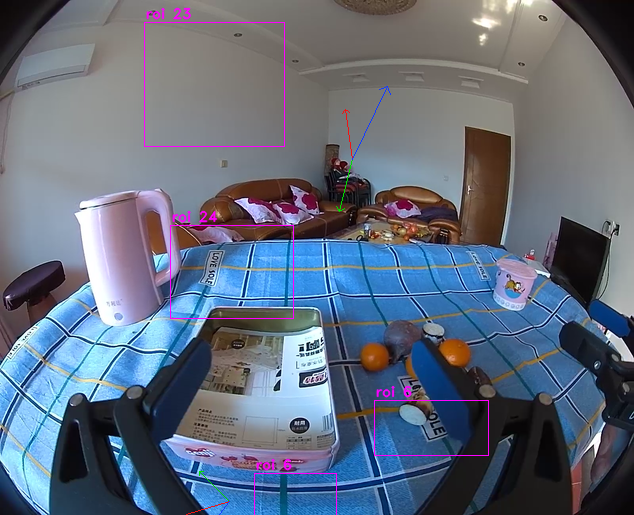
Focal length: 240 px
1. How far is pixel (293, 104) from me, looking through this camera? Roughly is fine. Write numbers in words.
three hundred twenty-three centimetres
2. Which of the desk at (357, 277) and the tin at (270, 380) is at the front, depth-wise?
the tin
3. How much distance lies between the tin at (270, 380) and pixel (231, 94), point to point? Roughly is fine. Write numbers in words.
three hundred eighteen centimetres
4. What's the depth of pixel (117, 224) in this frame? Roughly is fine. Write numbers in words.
twenty-eight centimetres
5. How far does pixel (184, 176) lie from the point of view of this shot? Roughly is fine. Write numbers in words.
two hundred fourteen centimetres
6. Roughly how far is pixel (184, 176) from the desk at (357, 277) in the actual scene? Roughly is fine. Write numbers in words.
two hundred forty centimetres
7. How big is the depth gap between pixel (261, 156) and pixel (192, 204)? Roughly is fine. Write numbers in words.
sixty-eight centimetres
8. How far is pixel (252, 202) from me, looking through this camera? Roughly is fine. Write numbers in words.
two hundred thirty-eight centimetres
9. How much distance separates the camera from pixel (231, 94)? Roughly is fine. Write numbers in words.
two hundred twenty-seven centimetres
